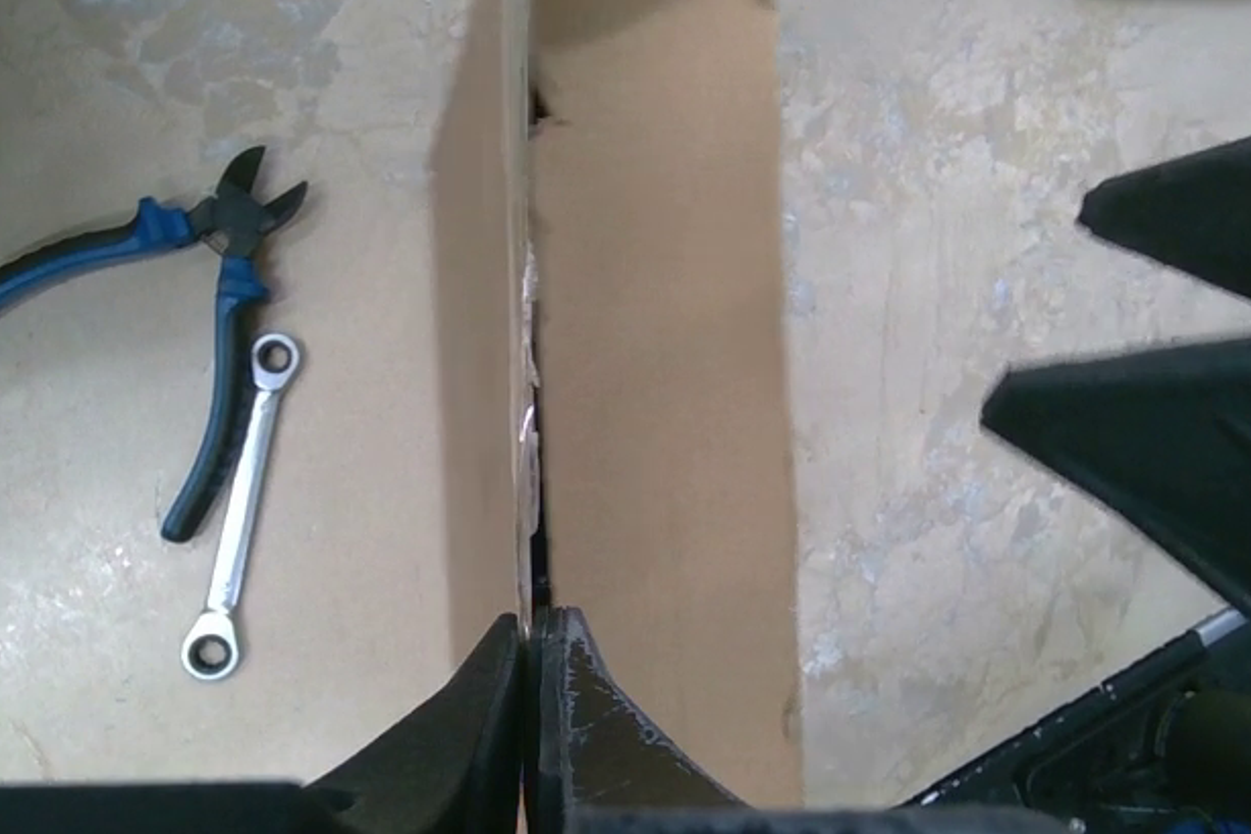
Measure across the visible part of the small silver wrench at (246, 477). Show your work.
Real size: about 14.0 cm
Opposite edges: (205, 680), (277, 333)
Size in the image = sqrt((277 - 205)^2 + (680 - 333)^2) = 354 px
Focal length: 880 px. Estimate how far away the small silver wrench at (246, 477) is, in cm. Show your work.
Depth = focal length * real size / size in the image = 880 * 14.0 / 354 = 34.8 cm
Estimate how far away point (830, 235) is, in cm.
40.3
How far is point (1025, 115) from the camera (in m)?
0.42
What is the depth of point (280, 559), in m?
0.35
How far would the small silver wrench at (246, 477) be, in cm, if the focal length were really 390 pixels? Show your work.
Depth = focal length * real size / size in the image = 390 * 14.0 / 354 = 15.4 cm
